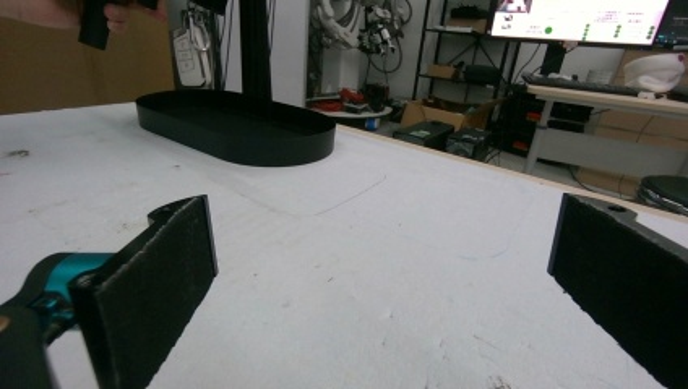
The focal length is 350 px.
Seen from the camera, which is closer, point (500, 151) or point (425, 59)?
point (500, 151)

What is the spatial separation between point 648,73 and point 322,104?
204.5 centimetres

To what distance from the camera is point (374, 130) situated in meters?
2.841

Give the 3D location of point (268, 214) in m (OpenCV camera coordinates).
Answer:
(-0.059, 0.015, 0.277)

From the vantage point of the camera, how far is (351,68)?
299.6 cm

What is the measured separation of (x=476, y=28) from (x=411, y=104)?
2.675 ft

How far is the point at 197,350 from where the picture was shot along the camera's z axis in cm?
15.9

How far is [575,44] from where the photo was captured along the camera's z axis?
138.4 cm

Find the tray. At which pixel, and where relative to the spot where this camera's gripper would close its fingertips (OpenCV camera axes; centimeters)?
(236, 125), offset (-15.9, -10.6, 38.1)

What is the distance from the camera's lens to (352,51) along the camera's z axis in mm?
2938

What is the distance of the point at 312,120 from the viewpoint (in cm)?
47.2

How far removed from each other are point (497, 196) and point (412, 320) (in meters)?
0.200

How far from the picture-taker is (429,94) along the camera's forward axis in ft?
10.253

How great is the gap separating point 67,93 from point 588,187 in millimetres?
2767

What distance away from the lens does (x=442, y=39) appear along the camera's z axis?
304.1 centimetres

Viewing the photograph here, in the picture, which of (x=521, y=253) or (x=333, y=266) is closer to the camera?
(x=333, y=266)

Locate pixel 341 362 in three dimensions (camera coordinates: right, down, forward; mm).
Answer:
(-1, 76, 160)

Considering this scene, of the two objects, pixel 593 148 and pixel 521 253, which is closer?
pixel 521 253
